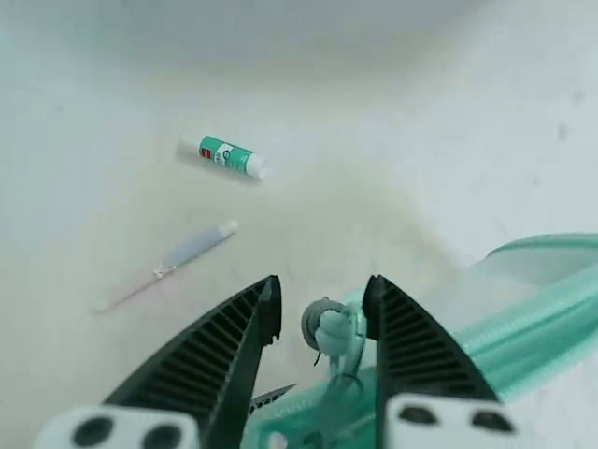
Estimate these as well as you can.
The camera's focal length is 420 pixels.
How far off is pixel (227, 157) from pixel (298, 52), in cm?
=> That's roughly 11.1 centimetres.
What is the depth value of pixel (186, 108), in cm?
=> Depth: 38.5 centimetres.
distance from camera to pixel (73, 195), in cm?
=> The camera is 40.0 centimetres from pixel (73, 195).
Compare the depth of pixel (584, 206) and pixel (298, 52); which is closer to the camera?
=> Pixel (584, 206) is closest.
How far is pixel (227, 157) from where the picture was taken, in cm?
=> I'd say 34.7 centimetres.
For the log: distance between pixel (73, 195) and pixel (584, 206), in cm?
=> Best guess: 41.9 centimetres.
